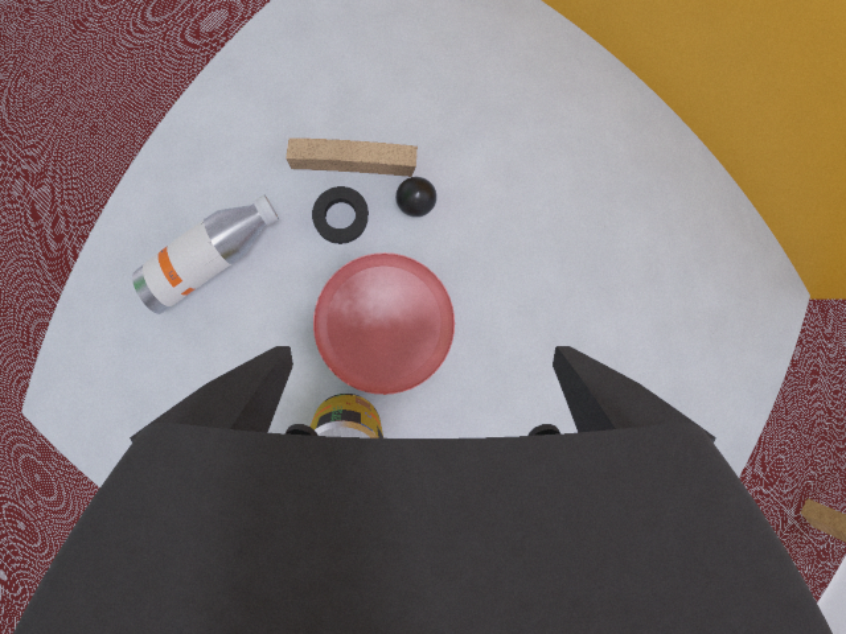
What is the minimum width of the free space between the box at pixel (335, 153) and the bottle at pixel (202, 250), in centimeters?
4.1
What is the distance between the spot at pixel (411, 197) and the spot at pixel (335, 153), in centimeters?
9.0
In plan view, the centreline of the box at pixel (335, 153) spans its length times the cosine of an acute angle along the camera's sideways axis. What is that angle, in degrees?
3
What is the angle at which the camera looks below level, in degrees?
81
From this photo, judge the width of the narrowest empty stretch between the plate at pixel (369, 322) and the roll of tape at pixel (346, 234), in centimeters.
2.0
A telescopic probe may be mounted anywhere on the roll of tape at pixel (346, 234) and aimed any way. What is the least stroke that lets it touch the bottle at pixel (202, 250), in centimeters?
3.4
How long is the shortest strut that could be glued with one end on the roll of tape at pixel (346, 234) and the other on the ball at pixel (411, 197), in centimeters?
2.9
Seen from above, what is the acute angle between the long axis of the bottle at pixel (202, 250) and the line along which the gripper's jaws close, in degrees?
31
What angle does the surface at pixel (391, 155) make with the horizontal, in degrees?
0
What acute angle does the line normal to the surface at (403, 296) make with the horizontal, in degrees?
90
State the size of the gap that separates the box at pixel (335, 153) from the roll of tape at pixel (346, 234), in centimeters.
2.2
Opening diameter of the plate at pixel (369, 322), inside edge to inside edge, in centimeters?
14.5
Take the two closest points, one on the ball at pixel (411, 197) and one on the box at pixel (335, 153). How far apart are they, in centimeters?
0.7
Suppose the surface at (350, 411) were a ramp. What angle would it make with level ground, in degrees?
90
